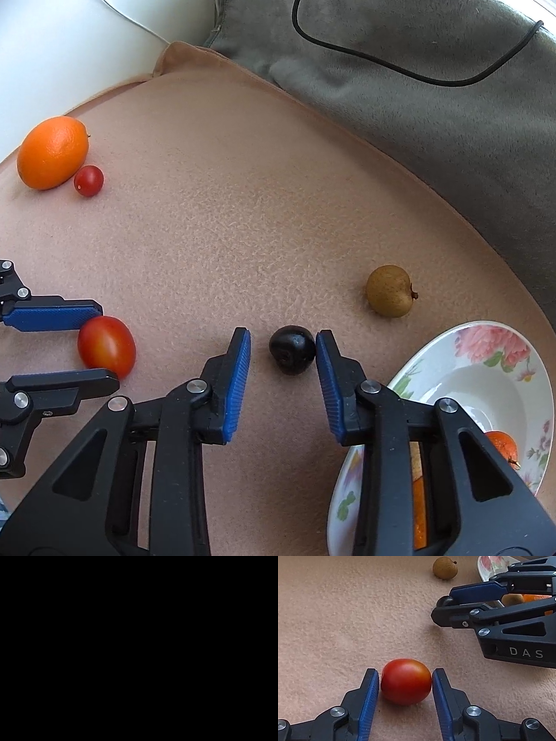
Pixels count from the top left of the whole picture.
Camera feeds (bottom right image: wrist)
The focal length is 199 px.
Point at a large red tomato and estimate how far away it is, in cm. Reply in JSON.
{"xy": [406, 681], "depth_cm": 11.1}
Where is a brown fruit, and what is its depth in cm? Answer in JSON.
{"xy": [444, 568], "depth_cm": 22.0}
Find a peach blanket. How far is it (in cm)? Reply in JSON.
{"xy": [312, 589], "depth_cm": 16.9}
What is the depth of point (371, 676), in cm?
11.0
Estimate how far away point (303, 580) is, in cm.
17.2
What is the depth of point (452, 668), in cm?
15.4
